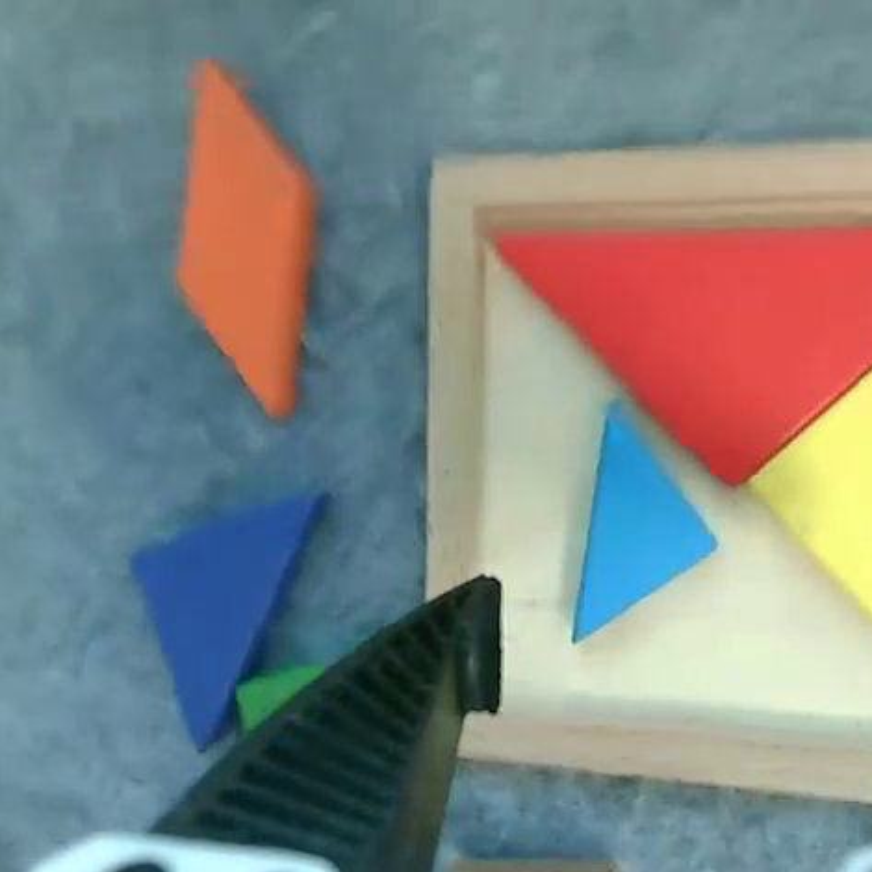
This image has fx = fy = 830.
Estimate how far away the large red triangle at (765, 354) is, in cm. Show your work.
Actual size ≈ 4.1 cm
Opposite edges: (761, 230), (769, 458)
Size in pixels = √((769 − 761)² + (458 − 230)²) = 228 px
Distance = focal length × actual size / size in pixels = 830 × 4.1 / 228 = 14.9 cm
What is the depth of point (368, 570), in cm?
18.1
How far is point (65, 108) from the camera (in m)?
0.190
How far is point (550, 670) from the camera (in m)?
0.172
